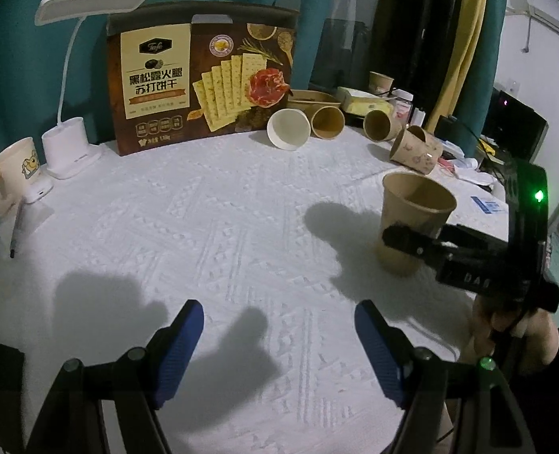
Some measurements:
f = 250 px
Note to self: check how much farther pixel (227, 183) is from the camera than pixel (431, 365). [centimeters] About 25.1 cm
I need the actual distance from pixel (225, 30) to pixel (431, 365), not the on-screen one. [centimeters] About 45.3 cm
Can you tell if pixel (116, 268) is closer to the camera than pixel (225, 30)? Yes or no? Yes
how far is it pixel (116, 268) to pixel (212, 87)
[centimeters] About 32.3 cm
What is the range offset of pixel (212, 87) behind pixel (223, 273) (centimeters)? About 14.6 cm
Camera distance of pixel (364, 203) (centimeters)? About 31.9 cm
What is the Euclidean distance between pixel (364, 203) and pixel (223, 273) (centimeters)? About 21.0 cm
